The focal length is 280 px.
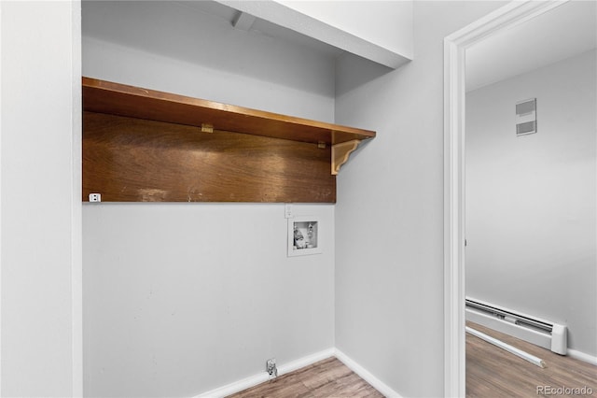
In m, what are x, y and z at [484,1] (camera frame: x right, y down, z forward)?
(0.82, -0.87, 1.24)

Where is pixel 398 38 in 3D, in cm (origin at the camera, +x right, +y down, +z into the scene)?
(54, -86, 151)

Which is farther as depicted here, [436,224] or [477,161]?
[477,161]

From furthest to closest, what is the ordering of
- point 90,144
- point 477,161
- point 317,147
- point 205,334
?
point 477,161 → point 317,147 → point 205,334 → point 90,144

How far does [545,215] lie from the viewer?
2.13m

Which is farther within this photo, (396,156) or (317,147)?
(317,147)

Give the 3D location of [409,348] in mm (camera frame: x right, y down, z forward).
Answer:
(637, 850, 1606)

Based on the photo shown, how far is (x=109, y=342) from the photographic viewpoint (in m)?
1.43

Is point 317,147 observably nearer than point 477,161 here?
Yes

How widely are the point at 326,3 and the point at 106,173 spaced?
1.30m

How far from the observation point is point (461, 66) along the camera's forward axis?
1.38 meters

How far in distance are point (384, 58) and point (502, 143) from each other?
4.96 feet

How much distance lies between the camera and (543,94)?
2.10 metres

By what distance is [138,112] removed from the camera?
1.35 meters

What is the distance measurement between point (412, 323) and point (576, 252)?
1.41 m

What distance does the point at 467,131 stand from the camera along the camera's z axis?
8.65ft

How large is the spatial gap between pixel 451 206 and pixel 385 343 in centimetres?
96

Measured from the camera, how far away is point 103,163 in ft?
4.50

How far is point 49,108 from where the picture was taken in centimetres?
62

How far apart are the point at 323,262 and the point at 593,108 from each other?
211 centimetres

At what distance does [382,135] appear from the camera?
1766mm

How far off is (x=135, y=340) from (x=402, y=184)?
5.56ft

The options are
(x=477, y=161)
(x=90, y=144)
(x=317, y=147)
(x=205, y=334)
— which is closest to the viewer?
(x=90, y=144)
